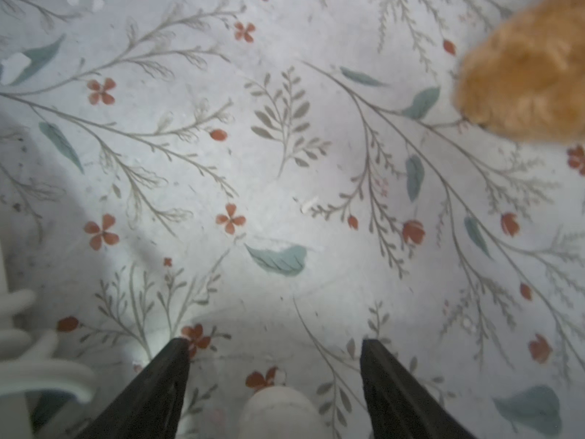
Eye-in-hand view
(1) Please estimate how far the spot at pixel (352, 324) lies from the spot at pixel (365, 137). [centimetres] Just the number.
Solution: 8.6
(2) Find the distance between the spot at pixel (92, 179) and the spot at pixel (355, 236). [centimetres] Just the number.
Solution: 12.4
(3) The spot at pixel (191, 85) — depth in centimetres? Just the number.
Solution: 11.8
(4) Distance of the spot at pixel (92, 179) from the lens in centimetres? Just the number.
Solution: 10.4
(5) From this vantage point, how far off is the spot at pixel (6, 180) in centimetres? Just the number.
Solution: 9.8
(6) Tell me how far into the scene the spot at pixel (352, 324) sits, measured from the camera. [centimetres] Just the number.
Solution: 11.5
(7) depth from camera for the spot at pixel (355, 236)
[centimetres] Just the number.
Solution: 12.1
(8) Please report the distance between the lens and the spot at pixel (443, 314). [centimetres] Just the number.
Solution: 12.3
